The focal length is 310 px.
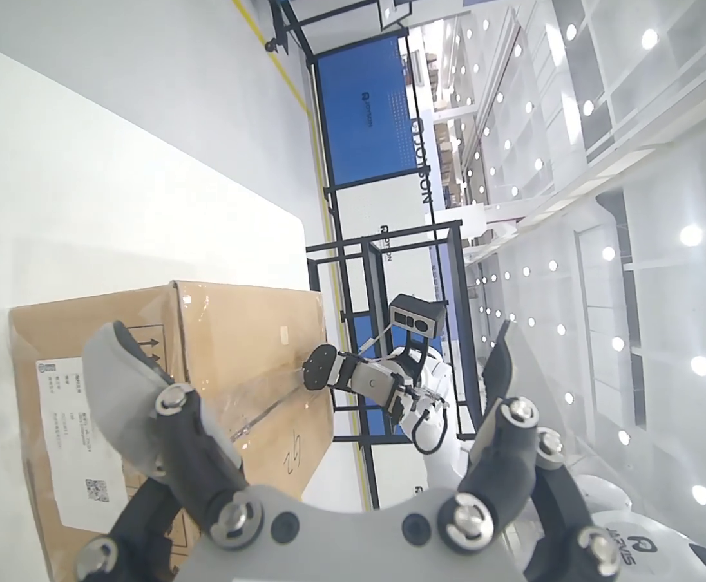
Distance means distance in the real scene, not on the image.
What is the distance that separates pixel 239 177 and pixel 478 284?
5.426 metres

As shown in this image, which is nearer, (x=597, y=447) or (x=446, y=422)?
(x=446, y=422)

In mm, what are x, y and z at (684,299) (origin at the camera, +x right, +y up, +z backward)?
(3593, -72, -3104)

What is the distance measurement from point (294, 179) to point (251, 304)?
2.576m

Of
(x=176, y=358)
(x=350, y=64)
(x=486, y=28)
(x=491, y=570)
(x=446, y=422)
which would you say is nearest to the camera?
(x=491, y=570)

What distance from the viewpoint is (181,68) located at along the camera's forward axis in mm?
1416

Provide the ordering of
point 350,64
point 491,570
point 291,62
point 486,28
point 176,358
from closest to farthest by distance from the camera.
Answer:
point 491,570, point 176,358, point 291,62, point 350,64, point 486,28

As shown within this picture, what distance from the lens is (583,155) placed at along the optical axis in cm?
393.2

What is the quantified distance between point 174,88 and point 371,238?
112.2 centimetres

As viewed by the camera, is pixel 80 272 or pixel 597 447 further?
pixel 597 447

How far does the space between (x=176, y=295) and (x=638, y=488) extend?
5.935 m

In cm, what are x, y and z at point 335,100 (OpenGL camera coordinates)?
(-18.5, 206.3, -341.6)

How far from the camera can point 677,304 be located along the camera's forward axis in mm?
3197

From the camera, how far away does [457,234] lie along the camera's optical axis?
1.116m

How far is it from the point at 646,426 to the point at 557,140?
3956mm

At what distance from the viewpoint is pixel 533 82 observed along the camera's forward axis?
4.250 m

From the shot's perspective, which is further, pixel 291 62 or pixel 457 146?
pixel 457 146

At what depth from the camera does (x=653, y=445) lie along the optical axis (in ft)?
11.537

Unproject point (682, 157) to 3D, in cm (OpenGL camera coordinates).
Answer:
(339.8, 139.4, -297.4)

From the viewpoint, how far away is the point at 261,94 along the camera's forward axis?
2201 mm

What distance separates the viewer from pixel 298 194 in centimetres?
268.2

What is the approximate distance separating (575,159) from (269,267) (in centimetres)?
485.6

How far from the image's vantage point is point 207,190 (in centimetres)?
50.3
